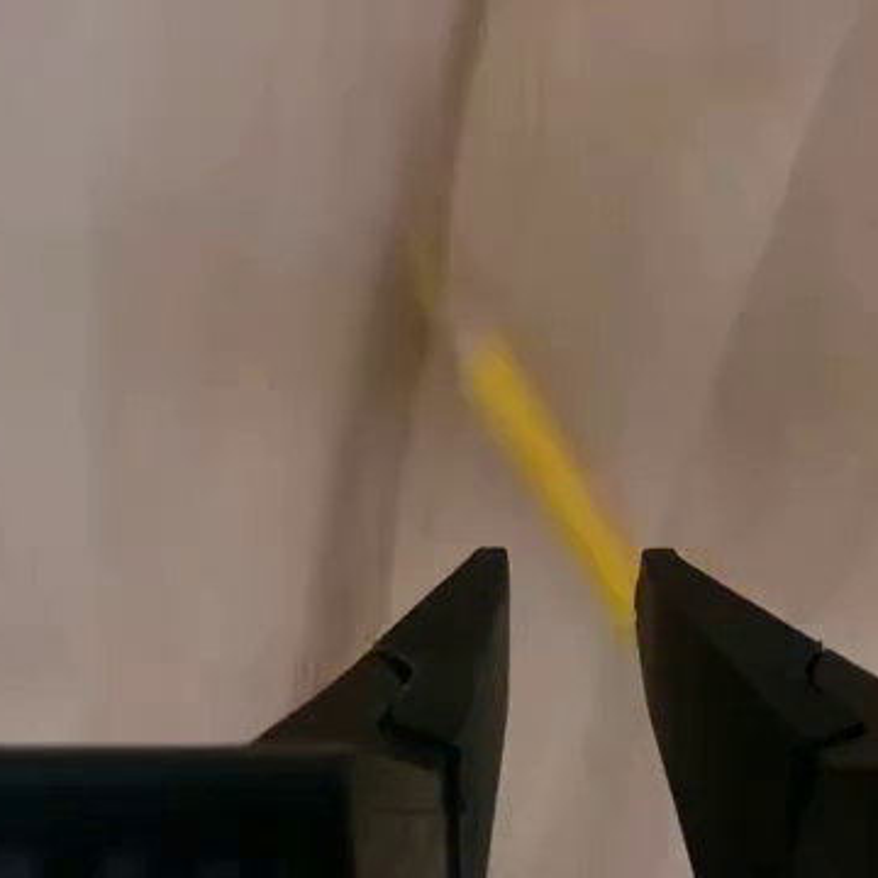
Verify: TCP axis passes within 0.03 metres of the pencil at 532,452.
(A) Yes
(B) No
A
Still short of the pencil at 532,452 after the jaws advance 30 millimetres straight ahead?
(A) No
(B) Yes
A
